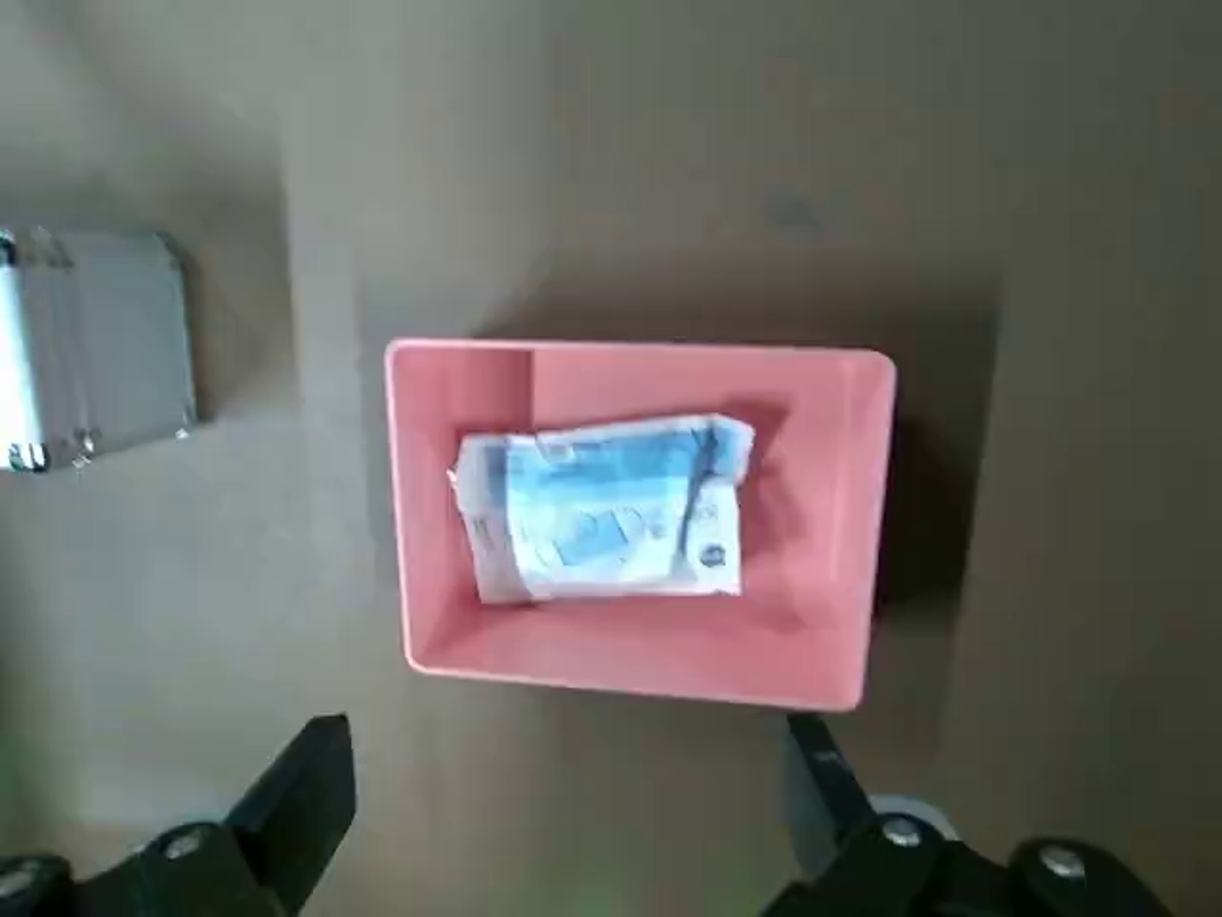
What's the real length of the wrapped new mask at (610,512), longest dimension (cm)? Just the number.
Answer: 22.1
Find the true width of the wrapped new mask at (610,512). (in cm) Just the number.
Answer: 14.1
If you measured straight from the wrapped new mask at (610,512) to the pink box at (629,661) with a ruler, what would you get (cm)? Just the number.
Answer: 11.1
